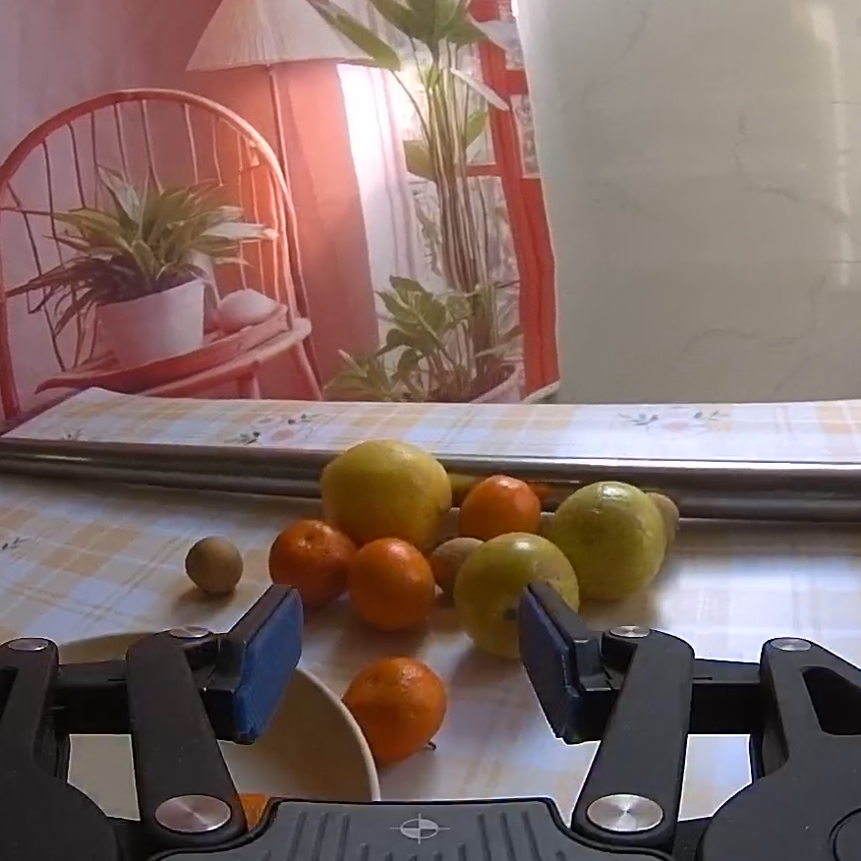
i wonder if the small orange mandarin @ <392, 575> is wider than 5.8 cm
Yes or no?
No
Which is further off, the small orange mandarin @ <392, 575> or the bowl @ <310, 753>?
The small orange mandarin
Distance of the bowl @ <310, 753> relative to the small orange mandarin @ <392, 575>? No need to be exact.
9 cm
